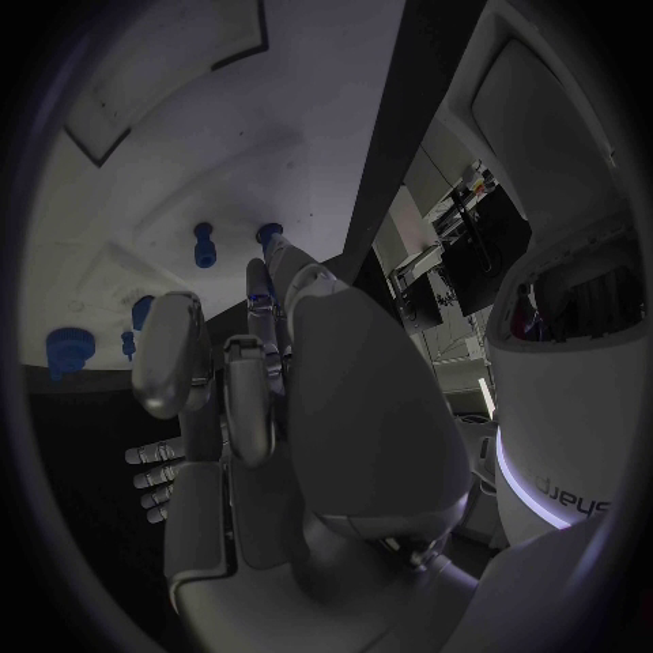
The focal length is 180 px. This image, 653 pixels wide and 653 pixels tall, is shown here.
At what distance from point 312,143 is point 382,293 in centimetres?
142.3

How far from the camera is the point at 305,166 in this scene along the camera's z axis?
0.313ft

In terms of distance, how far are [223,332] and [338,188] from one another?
266 mm

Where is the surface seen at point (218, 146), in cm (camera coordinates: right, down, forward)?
(-4.9, -6.8, 6.3)

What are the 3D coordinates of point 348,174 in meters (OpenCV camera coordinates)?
(0.021, -0.094, 0.124)

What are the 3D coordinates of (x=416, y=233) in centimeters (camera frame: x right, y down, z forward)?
(75.3, -58.5, 126.6)

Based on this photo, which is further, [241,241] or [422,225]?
[422,225]

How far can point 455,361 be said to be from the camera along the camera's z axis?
3.212m

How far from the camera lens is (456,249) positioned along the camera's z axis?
844 millimetres

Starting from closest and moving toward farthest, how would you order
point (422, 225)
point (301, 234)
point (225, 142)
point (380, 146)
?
point (225, 142) → point (380, 146) → point (301, 234) → point (422, 225)

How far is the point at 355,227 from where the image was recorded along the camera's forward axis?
20.6 centimetres

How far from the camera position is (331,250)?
227mm

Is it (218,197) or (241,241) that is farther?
(241,241)

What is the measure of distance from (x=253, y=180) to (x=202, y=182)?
2.9 cm

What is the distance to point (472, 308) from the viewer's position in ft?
2.750

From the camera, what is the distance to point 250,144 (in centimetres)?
7.1

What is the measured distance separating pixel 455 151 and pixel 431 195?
9.05 inches

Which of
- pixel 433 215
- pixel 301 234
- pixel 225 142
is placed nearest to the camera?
pixel 225 142

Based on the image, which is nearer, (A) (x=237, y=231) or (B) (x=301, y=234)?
(A) (x=237, y=231)

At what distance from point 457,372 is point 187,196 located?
4416mm

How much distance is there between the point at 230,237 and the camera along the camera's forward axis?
0.382 feet

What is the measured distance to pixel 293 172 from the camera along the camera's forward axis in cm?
9.5

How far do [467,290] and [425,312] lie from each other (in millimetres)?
513
